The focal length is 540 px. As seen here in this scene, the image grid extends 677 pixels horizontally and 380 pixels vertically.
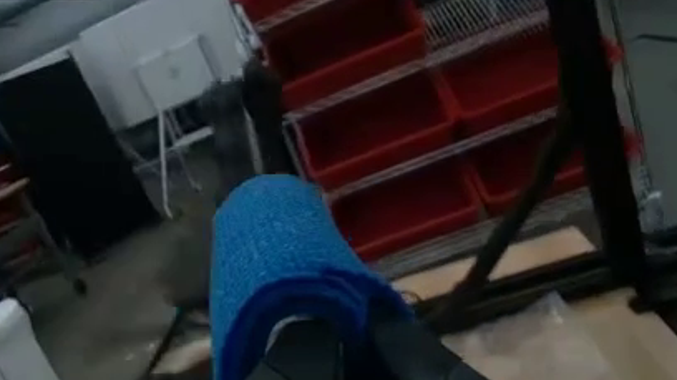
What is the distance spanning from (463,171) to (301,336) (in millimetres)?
2010

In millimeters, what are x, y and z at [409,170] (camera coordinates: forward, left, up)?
(1990, -252, 70)

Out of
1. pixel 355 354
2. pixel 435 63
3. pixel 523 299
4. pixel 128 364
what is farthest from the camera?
pixel 128 364

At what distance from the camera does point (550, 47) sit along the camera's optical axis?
2.017 meters

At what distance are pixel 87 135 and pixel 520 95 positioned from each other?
3.698 metres

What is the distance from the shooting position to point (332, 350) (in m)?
0.077

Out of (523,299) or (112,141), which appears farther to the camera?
(112,141)

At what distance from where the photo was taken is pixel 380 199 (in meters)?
2.076

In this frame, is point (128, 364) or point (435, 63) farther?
point (128, 364)

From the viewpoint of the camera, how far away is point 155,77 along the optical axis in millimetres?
4651

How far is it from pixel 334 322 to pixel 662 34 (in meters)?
4.857

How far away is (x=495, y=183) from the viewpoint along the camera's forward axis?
6.770 ft

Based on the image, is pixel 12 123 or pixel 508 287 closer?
pixel 508 287

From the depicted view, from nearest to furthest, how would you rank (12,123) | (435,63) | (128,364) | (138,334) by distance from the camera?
(435,63), (128,364), (138,334), (12,123)

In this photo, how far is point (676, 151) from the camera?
2653mm

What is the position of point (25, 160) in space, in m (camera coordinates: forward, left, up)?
(4.080, 2.471, 0.239)

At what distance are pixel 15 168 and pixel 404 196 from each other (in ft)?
11.226

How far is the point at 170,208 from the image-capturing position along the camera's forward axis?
16.163ft

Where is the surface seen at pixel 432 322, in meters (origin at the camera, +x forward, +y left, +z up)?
(0.710, -0.123, -0.176)

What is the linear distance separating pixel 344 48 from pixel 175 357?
1363 mm

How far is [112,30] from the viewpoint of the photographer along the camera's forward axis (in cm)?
455.6

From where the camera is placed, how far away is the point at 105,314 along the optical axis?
324.4 cm

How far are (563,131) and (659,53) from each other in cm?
405.0
